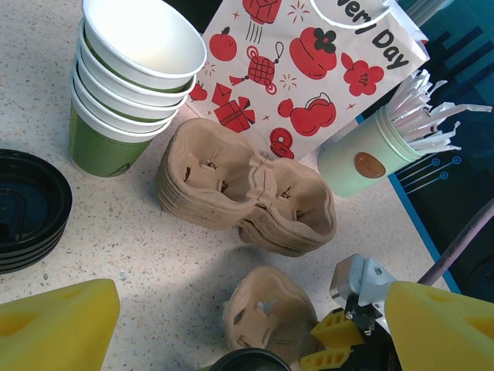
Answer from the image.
Q: Which sideways move, left or right, lines the gripper up with the red-printed bag located at [294, 69]?
A: Right
Q: To put the red-printed bag located at [294, 69] where the lid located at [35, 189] is, should it go right or left in the photo?
A: Left
Q: Picture the gripper moving 130 mm forward the way it points: would its fingertips end up past the red-printed bag located at [294, 69]?
A: No
Q: If the gripper has to avoid the red-printed bag located at [294, 69], which way should it move vertically in the image, up or down?
A: Down
Q: The red-printed bag located at [294, 69] remains still. In the picture, must the lid travel down or up to get to it?
A: Up
